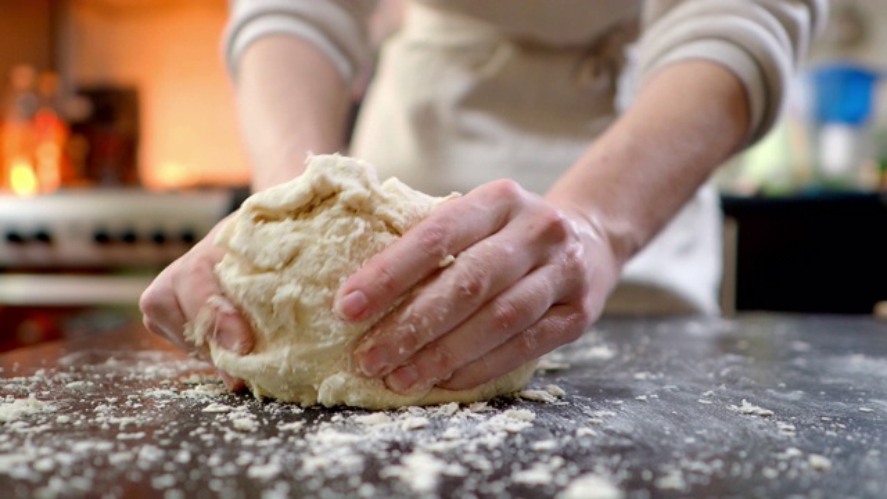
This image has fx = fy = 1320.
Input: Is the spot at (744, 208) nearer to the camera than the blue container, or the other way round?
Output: The spot at (744, 208).
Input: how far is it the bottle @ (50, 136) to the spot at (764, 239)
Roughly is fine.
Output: Roughly 153 cm.
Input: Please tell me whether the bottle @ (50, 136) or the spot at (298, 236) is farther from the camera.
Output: The bottle @ (50, 136).
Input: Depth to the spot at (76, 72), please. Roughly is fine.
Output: Roughly 298 cm.
